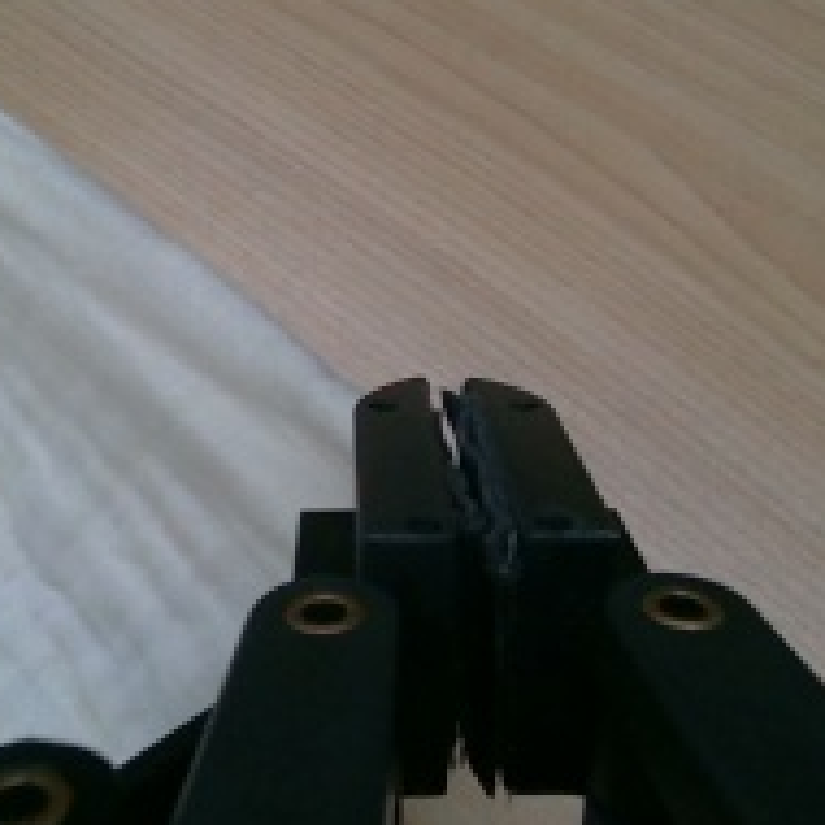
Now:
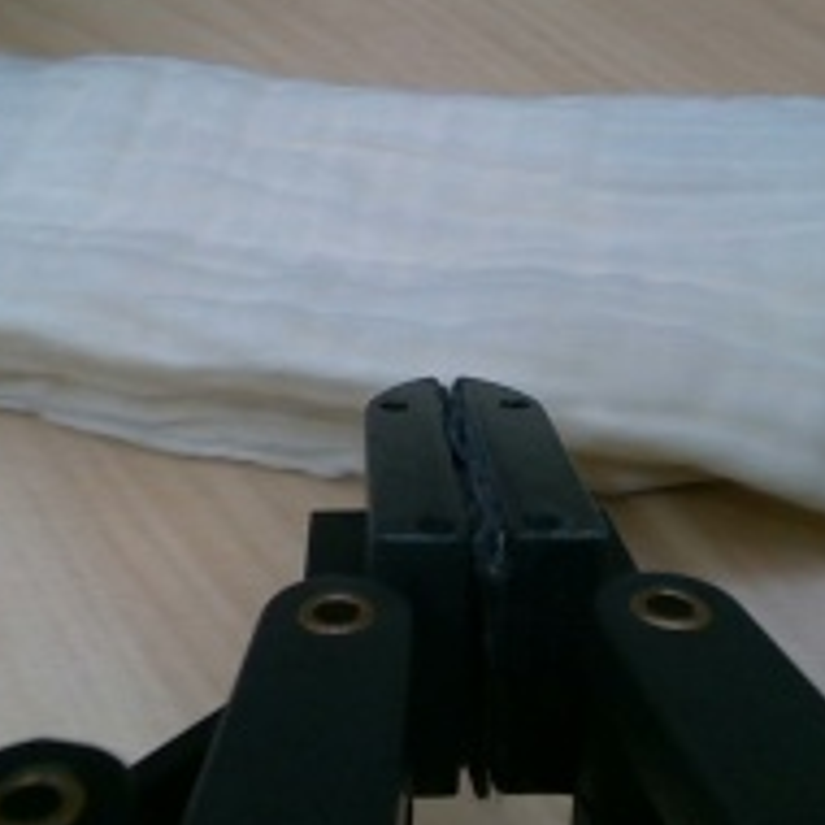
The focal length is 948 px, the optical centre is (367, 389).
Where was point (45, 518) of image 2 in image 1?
out of view
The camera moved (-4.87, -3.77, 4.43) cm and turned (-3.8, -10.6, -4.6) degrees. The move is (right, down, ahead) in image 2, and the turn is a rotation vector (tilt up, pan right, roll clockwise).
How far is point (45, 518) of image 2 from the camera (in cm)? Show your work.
Match in image 1: out of view, so can't triangulate
Estimated depth ≈ 14.9 cm
